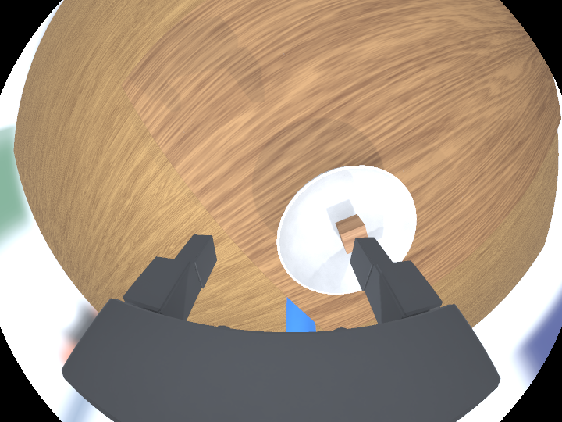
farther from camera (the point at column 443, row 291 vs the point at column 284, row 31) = The point at column 443, row 291.
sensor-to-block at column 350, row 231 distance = 9.6 inches.
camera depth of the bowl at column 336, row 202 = 10.6 inches.
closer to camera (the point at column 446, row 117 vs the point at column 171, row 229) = The point at column 446, row 117.
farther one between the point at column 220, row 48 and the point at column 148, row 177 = The point at column 148, row 177.
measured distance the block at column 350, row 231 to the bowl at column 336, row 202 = 2.0 inches.
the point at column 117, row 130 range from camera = 34.4 inches.
